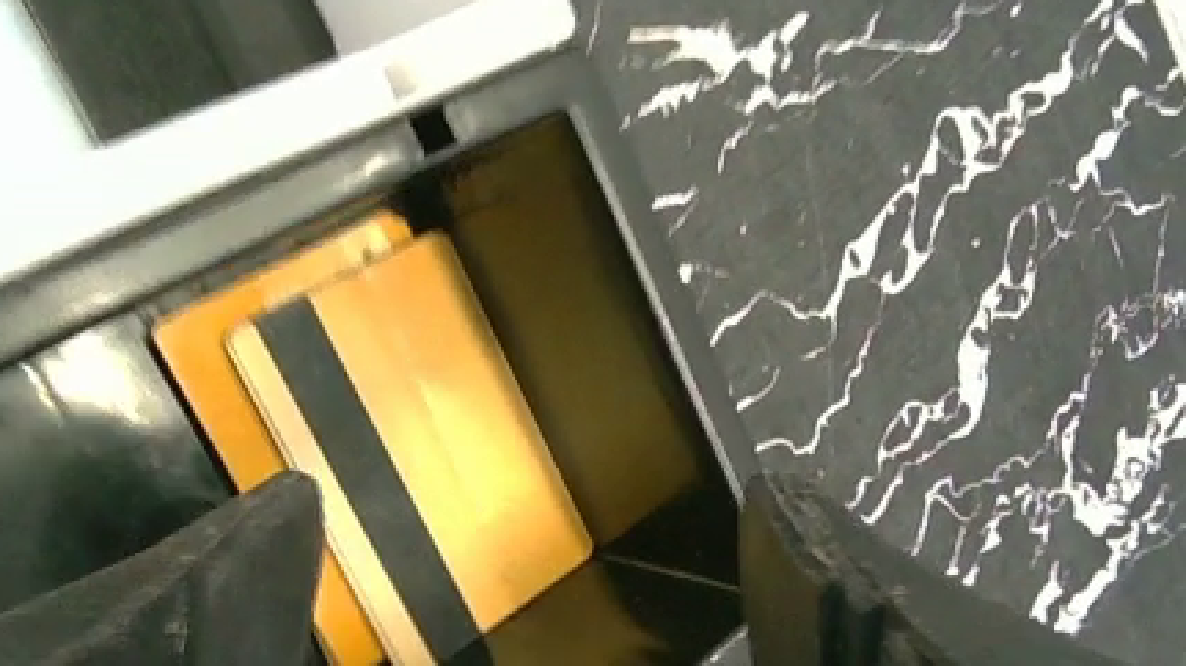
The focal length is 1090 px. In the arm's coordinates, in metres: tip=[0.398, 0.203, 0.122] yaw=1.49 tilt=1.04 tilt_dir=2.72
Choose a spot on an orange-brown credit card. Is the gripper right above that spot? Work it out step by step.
Orange-brown credit card: pixel (381, 383)
Going straight down, the gripper lands at: (302, 473)
Offset right in the picture ~ 0.013 m
Offset up in the picture ~ 0.019 m
Picture right, in the arm's axes = (cos(yaw), sin(yaw)) = (cos(1.49), sin(1.49)) = (0.081, 0.997)
Picture up, in the arm's axes = (-sin(yaw), cos(yaw)) = (-0.997, 0.081)
Move = offset right * picture right + offset up * picture up = 0.013 * (0.081, 0.997) + 0.019 * (-0.997, 0.081) = (-0.018, 0.014) m
Target = tip + move = (0.398, 0.203) + (-0.018, 0.014) = (0.380, 0.217) m
Length of the move = sqrt((-0.018)**2 + 0.014**2) = 0.023 m
Lined up (within 0.02 m)? 0.023 >= 0.02, so no
